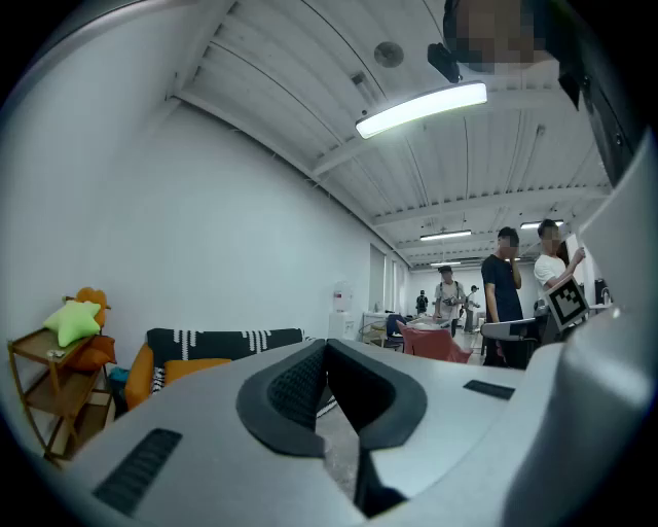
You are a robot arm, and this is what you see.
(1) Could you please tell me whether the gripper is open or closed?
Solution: The gripper looks closed, with the tips of its black fingers meeting.
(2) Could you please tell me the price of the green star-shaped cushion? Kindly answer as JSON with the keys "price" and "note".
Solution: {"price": null, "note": "I'm afraid the price can't be told from the photo."}
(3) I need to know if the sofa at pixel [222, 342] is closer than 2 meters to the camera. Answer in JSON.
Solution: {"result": true}
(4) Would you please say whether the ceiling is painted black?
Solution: No, it's white.
